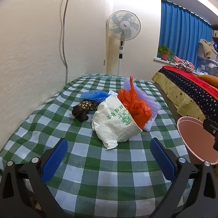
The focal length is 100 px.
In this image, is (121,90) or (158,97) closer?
(121,90)

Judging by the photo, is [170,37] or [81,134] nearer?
[81,134]

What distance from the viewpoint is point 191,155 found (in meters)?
0.20

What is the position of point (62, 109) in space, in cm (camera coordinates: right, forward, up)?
(-14.4, 29.4, -0.1)

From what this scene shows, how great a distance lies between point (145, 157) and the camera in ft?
0.63

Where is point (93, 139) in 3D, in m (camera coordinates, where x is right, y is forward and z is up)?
(-0.036, 0.229, -0.070)

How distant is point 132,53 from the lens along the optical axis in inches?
56.16

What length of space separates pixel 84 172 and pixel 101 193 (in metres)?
0.05

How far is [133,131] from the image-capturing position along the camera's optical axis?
20.5cm

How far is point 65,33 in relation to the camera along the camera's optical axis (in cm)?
33.4

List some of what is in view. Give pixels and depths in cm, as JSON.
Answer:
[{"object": "green-and-white checked tablecloth", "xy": [92, 169], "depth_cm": 16.2}]

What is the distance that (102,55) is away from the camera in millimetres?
1175

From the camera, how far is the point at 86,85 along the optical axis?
1.625 feet

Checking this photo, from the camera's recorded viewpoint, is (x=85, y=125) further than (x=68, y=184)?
Yes

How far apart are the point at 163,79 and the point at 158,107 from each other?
0.91m

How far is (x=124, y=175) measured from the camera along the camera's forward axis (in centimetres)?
15.7

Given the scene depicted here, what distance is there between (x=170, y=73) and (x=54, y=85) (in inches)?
37.38

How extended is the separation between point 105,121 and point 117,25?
1.29 m
